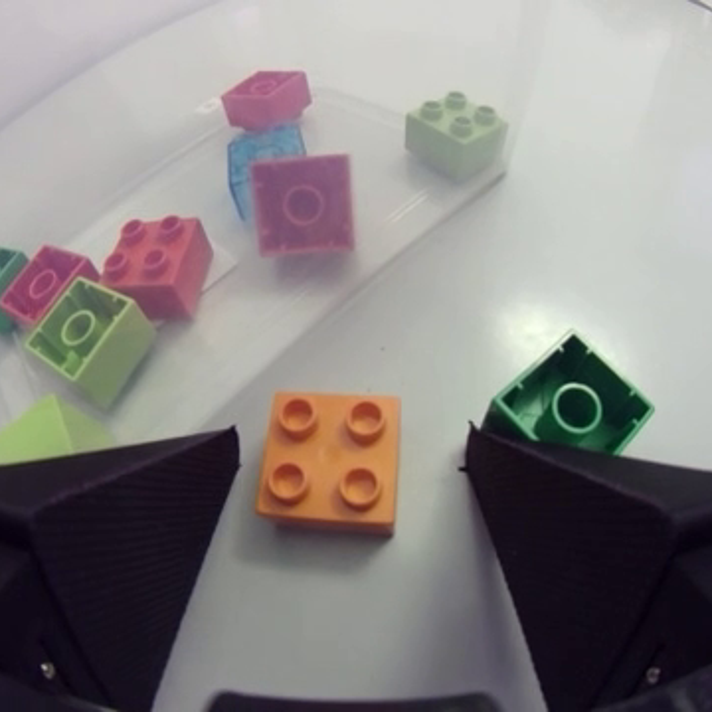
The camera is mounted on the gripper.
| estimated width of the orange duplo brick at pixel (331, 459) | 31 millimetres |
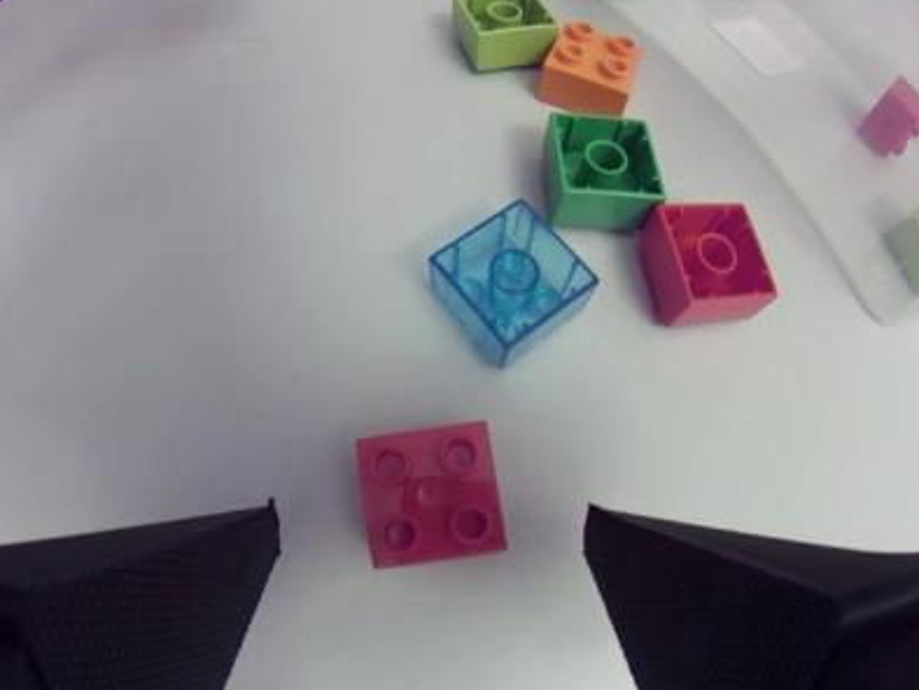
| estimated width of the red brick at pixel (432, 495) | 32 millimetres |
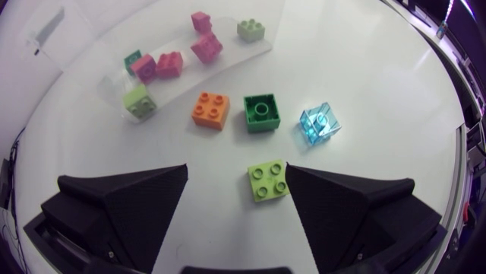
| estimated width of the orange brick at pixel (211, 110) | 34 millimetres |
